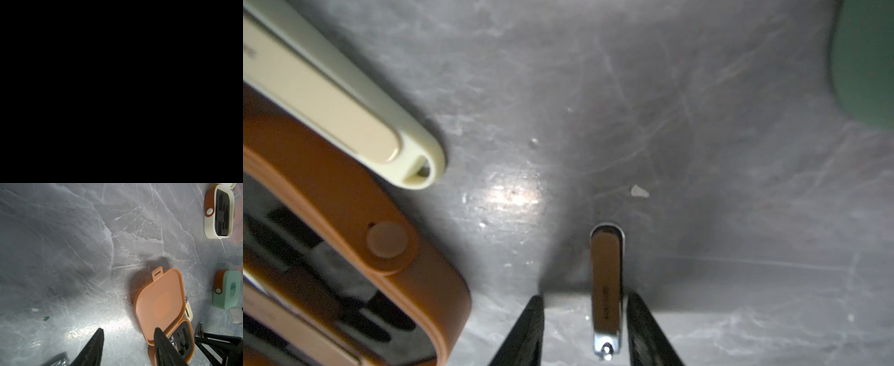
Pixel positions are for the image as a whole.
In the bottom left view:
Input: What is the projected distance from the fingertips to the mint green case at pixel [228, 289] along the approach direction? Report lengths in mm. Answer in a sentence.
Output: Along the gripper's pointing direction, the mint green case at pixel [228, 289] lies ahead of the fingertips by 173 mm.
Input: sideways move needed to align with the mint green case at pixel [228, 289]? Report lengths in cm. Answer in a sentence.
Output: The lateral shift required before the jaws line up with the mint green case at pixel [228, 289] is 27.1 cm to the right.
